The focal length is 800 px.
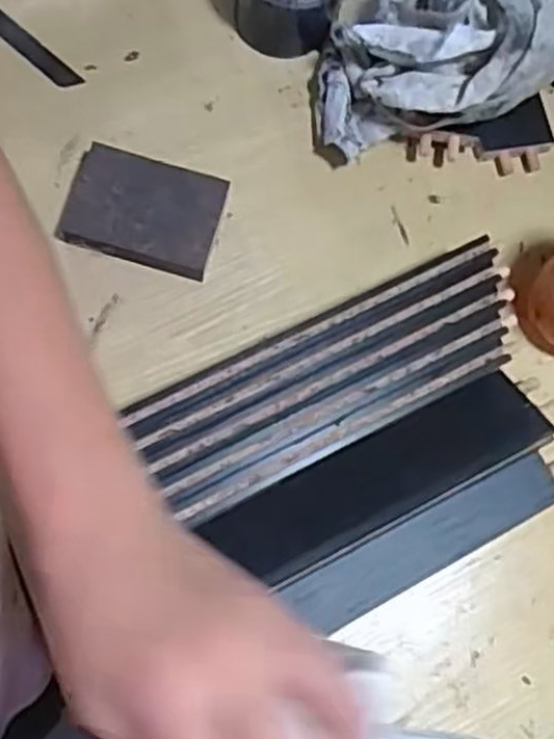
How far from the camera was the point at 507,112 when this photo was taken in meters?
0.537

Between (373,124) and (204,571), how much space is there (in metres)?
0.367

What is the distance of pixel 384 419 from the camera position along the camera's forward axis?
0.489 m

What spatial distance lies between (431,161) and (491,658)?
0.329 metres

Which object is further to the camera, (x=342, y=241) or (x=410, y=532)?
(x=342, y=241)

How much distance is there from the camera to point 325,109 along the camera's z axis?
0.552 meters

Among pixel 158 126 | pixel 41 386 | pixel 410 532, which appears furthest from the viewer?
pixel 158 126

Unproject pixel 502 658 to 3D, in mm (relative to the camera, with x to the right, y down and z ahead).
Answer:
(136, 173, 512)

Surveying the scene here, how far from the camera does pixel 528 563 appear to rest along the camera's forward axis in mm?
526

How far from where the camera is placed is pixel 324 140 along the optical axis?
21.45 inches

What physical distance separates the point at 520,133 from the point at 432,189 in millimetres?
71

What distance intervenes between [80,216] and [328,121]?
0.182 metres

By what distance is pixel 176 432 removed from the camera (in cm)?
46.4

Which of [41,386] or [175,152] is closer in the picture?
[41,386]

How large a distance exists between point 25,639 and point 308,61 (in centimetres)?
43.6

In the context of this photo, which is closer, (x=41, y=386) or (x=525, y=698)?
(x=41, y=386)

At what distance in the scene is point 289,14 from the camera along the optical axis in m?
0.515

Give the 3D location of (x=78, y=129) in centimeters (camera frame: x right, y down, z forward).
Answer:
(-13.8, -16.7, 53.8)

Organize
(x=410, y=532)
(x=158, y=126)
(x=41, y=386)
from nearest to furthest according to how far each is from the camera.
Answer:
(x=41, y=386) → (x=410, y=532) → (x=158, y=126)

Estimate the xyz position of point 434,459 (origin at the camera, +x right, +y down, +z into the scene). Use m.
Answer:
(0.094, 0.053, 0.490)

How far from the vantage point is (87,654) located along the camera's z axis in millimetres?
288

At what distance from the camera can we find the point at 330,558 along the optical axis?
0.477 m

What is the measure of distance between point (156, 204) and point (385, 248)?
0.535 feet
